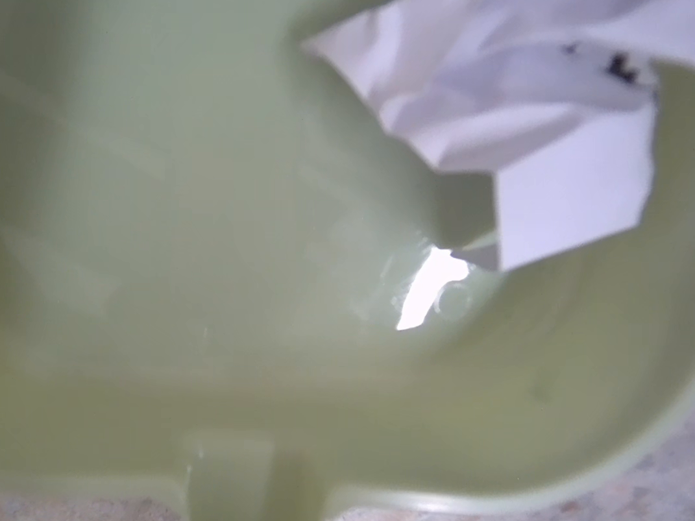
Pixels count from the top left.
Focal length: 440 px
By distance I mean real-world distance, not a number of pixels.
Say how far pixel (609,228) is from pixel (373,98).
Roughly 0.045m.

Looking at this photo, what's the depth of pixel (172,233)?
0.081m, roughly.

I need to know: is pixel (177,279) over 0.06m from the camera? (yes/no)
Yes.

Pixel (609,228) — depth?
Looks like 0.088m.

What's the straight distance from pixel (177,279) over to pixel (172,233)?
About 0.009m.

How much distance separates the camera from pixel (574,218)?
Somewhere near 0.083m.

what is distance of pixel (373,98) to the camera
Its depth is about 0.077m.

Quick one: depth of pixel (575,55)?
Roughly 0.078m.

